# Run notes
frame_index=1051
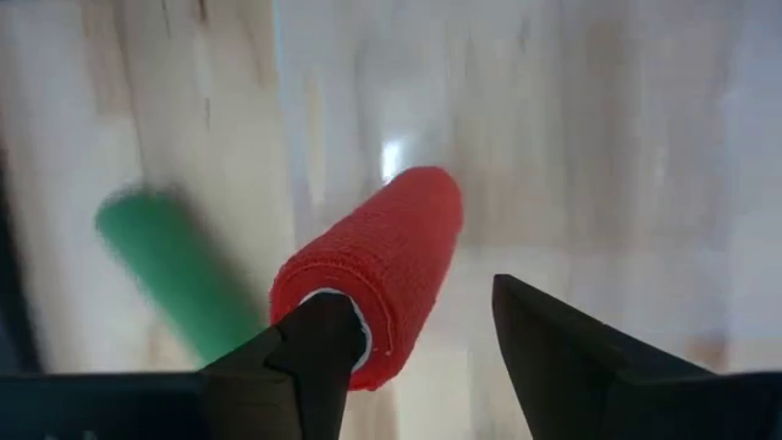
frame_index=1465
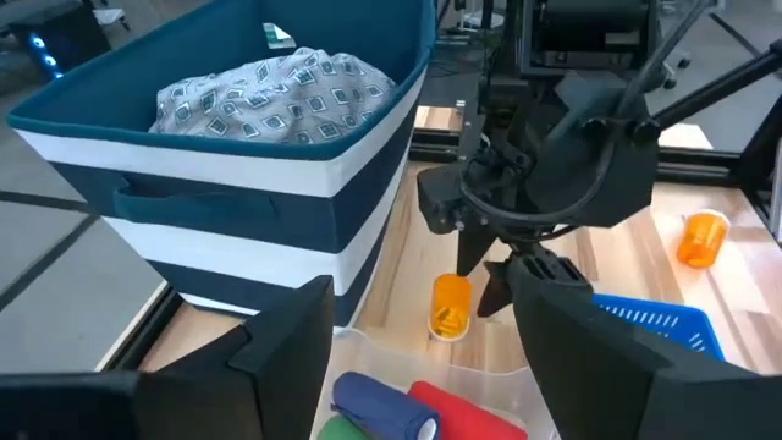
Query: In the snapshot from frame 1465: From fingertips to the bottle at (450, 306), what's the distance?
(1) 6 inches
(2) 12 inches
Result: 2
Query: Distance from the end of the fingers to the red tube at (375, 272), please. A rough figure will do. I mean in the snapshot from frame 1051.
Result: 1 inch
